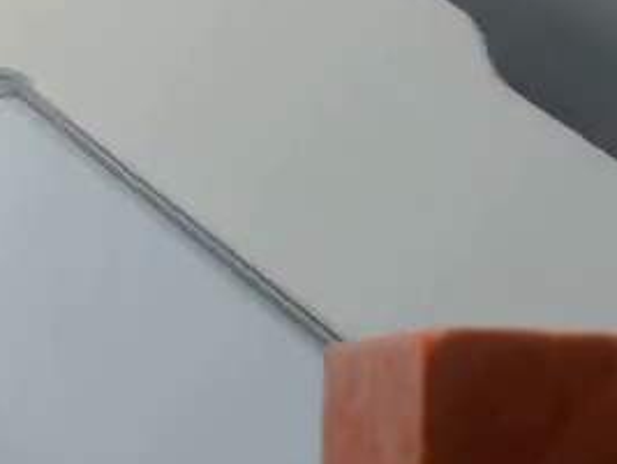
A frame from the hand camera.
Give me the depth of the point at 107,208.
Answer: Around 25.6 inches
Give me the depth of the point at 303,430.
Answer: Around 23.3 inches
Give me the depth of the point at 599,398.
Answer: Around 4.0 inches
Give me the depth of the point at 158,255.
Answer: Around 25.2 inches
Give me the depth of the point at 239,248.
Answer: Around 25.6 inches
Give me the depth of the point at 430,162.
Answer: Around 28.1 inches
